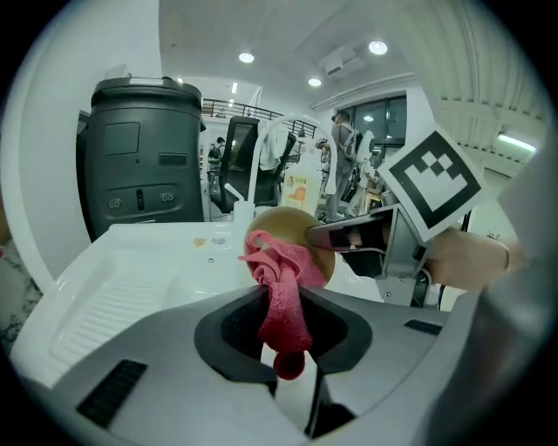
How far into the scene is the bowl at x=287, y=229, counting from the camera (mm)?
Roughly 195 millimeters.

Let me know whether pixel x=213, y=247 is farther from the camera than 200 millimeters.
Yep.

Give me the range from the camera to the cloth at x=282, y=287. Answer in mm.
Roughly 94 millimeters.

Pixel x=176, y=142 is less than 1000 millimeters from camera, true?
Yep.

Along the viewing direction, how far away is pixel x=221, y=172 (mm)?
Roughly 790 millimeters.

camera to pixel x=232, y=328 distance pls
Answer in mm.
Roughly 61 millimeters.

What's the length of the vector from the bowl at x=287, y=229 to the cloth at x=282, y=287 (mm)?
Roughly 109 millimeters.

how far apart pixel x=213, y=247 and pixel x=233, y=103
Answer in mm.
Roughly 6393 millimeters.

